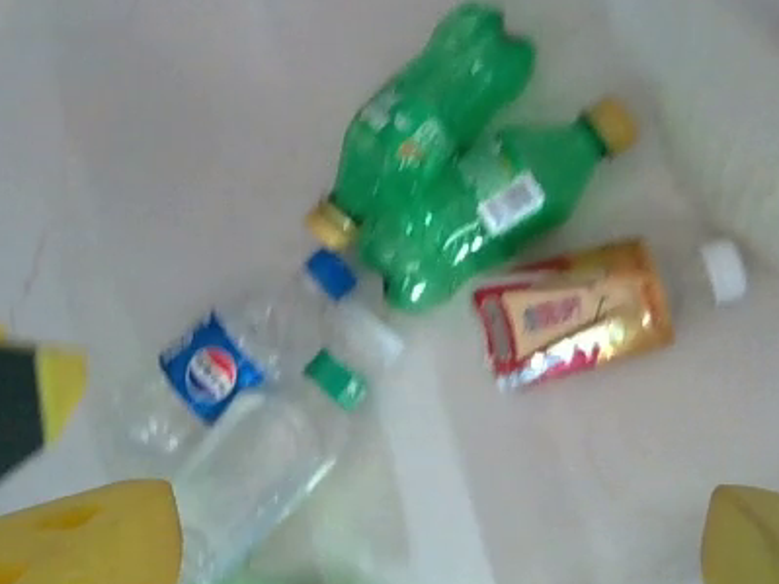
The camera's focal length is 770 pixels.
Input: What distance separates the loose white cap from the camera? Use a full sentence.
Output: From the viewpoint of this photo, the loose white cap is 36.8 centimeters away.
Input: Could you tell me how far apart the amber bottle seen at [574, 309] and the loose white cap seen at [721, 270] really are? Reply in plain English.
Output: Straight-line distance, the amber bottle to the loose white cap: 7.3 centimeters.
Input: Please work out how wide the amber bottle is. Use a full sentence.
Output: The amber bottle has a width of 5.5 centimeters.
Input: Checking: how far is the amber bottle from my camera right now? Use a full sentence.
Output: Measured from the camera, the amber bottle is 36.8 centimeters away.
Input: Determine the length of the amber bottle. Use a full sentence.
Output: Along its longest axis, the amber bottle measures 12.9 centimeters.
